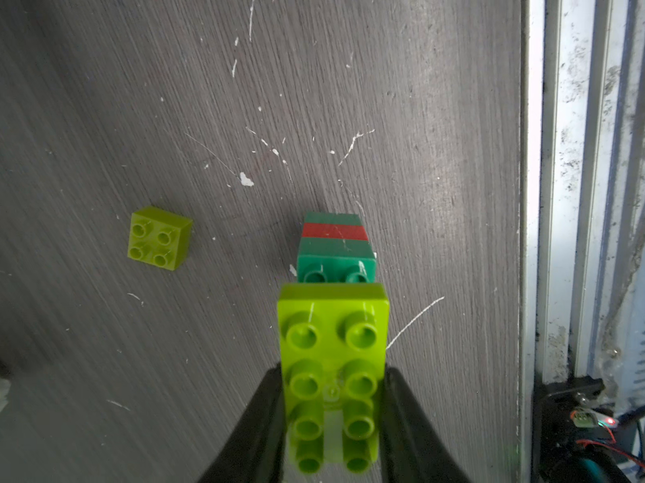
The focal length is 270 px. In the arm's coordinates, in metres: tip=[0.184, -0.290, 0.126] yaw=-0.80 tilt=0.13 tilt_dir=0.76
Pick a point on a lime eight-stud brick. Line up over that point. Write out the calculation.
Lime eight-stud brick: at (333, 376)
Spot straight below the gripper: (327, 385)
Offset right in the picture ≈ 0.002 m
Offset up in the picture ≈ 0.018 m
Picture right, in the arm's axes = (cos(yaw), sin(yaw)) = (cos(-0.80), sin(-0.80)) = (0.697, -0.717)
Picture up, in the arm's axes = (-sin(yaw), cos(yaw)) = (0.717, 0.697)
Move = offset right * picture right + offset up * picture up = 0.002 * (0.697, -0.717) + 0.018 * (0.717, 0.697) = (0.014, 0.011) m
New position = tip + move = (0.184, -0.290) + (0.014, 0.011) = (0.198, -0.279) m
Distance to move = sqrt(0.014^2 + 0.011^2) = 0.018 m
Lined up to begin with (within 0.02 m)? 0.018 < 0.02, so yes
